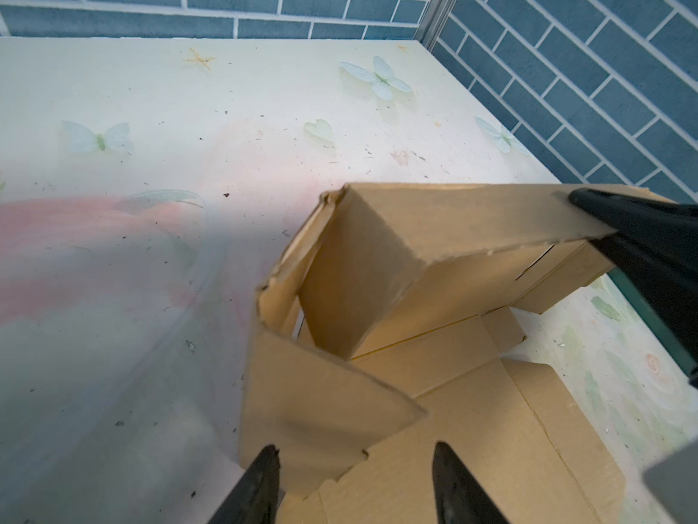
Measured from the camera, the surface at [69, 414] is fourteen centimetres away.
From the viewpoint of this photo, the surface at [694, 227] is nine centimetres away.
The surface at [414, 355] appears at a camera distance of twenty-three centimetres.
